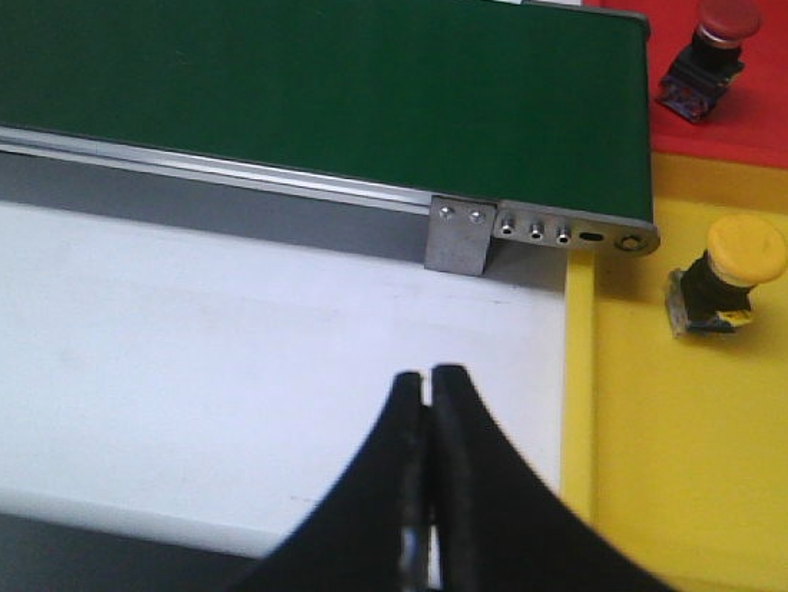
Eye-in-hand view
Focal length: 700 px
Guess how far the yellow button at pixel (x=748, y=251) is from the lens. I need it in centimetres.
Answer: From the viewpoint of this photo, the yellow button at pixel (x=748, y=251) is 33 cm away.
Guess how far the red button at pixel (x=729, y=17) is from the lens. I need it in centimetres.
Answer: From the viewpoint of this photo, the red button at pixel (x=729, y=17) is 42 cm away.
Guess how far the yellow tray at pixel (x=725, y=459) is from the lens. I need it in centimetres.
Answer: From the viewpoint of this photo, the yellow tray at pixel (x=725, y=459) is 35 cm away.
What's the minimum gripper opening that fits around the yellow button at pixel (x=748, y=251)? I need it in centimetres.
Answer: The real-world width of the yellow button at pixel (x=748, y=251) is close to 4 cm.
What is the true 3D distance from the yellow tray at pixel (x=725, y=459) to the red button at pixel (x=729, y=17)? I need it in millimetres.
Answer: As the crow flies, the yellow tray at pixel (x=725, y=459) to the red button at pixel (x=729, y=17) is 250 mm.
